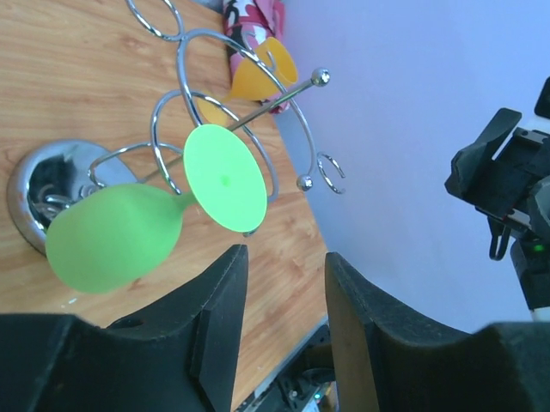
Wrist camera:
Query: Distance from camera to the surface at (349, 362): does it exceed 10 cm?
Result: no
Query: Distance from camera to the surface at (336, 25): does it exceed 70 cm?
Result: yes
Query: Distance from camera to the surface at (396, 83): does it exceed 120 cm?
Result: no
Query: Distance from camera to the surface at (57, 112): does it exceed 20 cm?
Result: yes
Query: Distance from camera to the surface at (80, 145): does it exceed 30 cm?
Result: yes
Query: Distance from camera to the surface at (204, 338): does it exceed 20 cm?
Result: no
